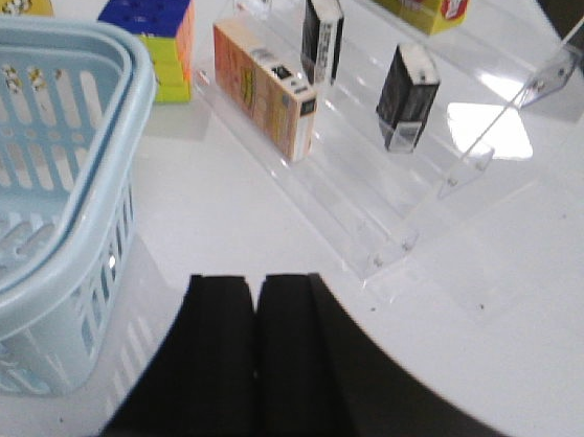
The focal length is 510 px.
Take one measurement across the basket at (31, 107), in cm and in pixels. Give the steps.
Physical size ≈ 24.9 cm
Opposite edges: (27, 394), (35, 18)
Size in the image = sqrt((35 - 27)^2 + (394 - 18)^2) = 376 px
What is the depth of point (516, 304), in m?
0.418
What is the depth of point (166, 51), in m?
0.519
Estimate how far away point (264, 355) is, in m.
0.088
